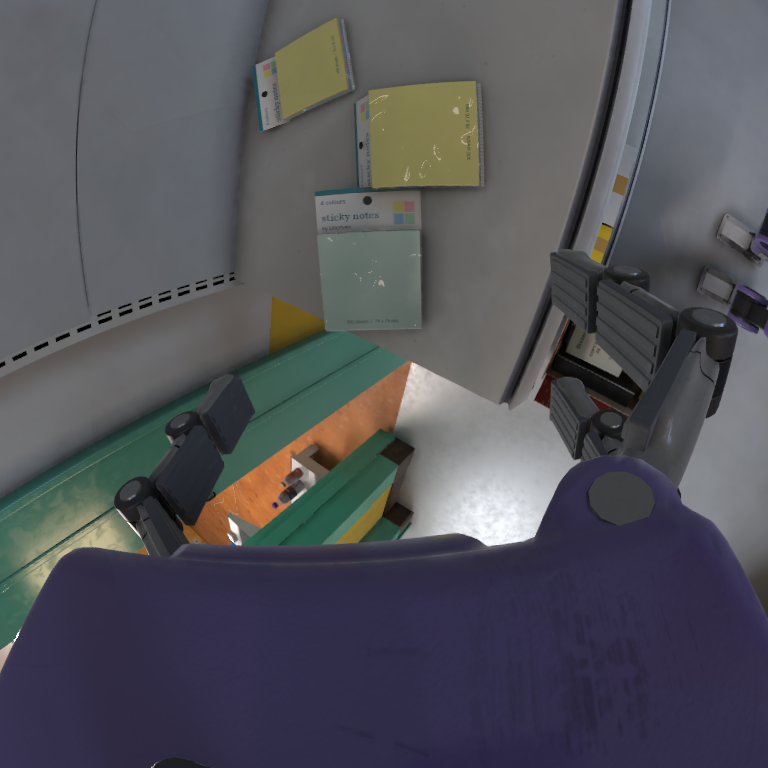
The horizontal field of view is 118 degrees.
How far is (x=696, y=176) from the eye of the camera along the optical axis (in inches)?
31.09

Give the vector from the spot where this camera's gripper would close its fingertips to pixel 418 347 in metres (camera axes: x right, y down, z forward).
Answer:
(0.025, -0.024, 0.161)

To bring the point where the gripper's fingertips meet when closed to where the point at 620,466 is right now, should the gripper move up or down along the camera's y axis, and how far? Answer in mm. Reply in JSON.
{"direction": "down", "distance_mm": 16}

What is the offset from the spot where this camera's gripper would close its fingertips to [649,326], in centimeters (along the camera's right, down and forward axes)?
(5.5, -0.6, -8.0)

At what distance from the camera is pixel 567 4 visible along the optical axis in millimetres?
129

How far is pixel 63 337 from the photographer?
26.6 centimetres

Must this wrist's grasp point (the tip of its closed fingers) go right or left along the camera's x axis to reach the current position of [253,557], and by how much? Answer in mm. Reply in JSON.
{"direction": "left", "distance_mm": 21}

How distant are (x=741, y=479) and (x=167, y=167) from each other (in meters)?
1.96

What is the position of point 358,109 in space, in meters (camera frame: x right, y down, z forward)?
(-0.020, -0.217, 0.239)

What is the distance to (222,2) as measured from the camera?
0.19 metres

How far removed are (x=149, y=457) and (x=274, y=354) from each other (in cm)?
29.4

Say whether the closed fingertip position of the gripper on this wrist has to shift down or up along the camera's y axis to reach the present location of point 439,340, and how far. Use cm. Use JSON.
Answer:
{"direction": "up", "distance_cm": 2.8}

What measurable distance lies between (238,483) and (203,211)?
142.72 inches

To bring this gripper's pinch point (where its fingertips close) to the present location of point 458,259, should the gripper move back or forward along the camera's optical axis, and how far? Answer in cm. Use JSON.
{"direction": "forward", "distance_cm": 11.1}

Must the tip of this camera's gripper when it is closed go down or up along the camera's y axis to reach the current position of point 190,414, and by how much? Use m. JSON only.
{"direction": "down", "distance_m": 0.018}

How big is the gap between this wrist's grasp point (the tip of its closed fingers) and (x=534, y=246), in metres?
0.15

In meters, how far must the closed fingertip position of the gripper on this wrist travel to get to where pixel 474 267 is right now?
0.14

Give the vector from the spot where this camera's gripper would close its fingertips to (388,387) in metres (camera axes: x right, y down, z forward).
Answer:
(0.019, 0.024, 1.747)

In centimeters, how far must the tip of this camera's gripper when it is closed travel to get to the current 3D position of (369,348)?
83.6

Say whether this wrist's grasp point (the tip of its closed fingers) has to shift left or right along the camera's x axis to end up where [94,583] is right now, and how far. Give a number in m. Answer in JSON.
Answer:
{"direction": "left", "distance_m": 0.039}
